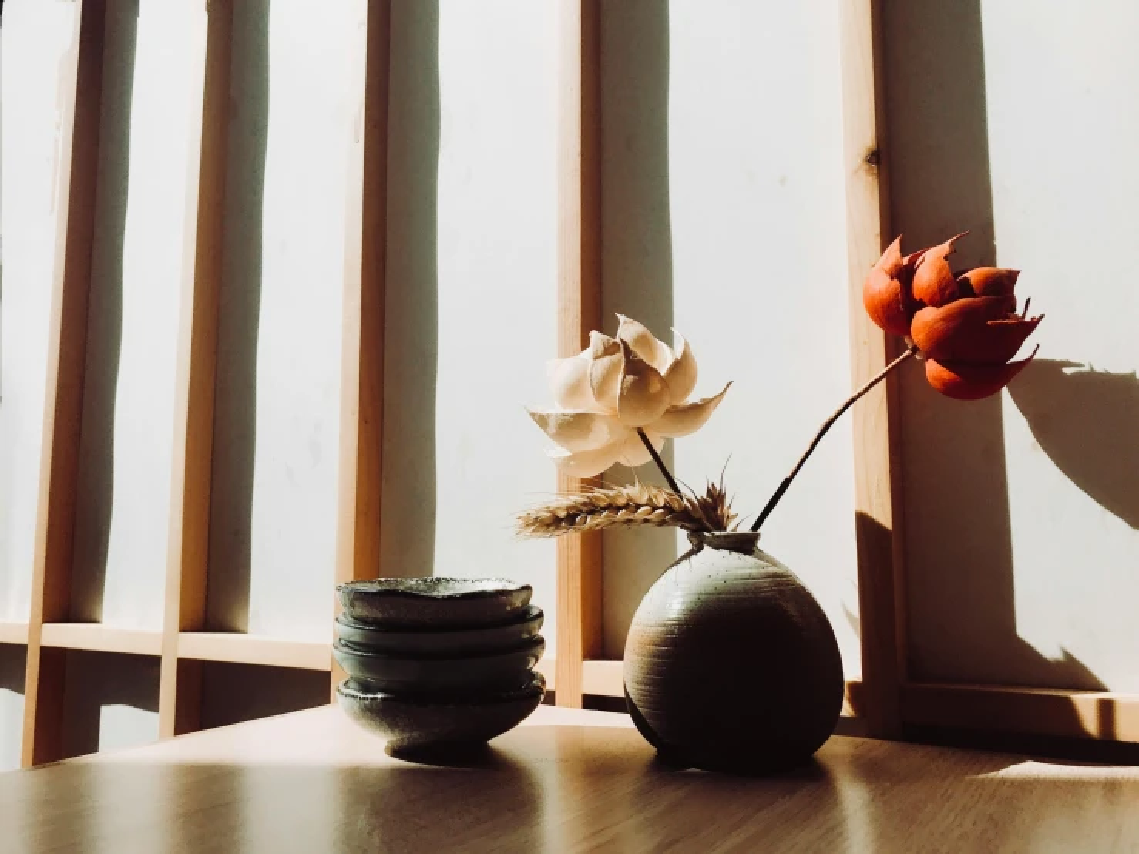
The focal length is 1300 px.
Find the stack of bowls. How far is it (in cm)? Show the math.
Pixel: (438, 658)
Endpoints: (333, 654), (537, 662)
Apparent size = sqrt((537 - 333)^2 + (662 - 654)^2) = 204 px
Actual size ≈ 10.3 cm
Distance = focal length * actual size / apparent size = 1300 * 10.3 / 204 = 65.6 cm
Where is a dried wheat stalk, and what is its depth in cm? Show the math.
Pixel: (624, 511)
Endpoints: (518, 515), (728, 506)
Apparent size = sqrt((728 - 518)^2 + (515 - 506)^2) = 210 px
Actual size ≈ 10.8 cm
Distance = focal length * actual size / apparent size = 1300 * 10.8 / 210 = 66.9 cm
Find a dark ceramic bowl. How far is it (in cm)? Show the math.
Pixel: (441, 669)
Endpoints: (344, 671), (532, 668)
Apparent size = sqrt((532 - 344)^2 + (671 - 668)^2) = 188 px
Actual size ≈ 9.5 cm
Distance = focal length * actual size / apparent size = 1300 * 9.5 / 188 = 65.7 cm
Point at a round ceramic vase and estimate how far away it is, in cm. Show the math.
Pixel: (732, 663)
Endpoints: (705, 537), (766, 771)
Apparent size = sqrt((766 - 705)^2 + (771 - 537)^2) = 242 px
Actual size ≈ 11.7 cm
Distance = focal length * actual size / apparent size = 1300 * 11.7 / 242 = 62.9 cm
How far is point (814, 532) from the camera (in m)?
0.765
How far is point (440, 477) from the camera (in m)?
0.941
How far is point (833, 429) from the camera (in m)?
0.763
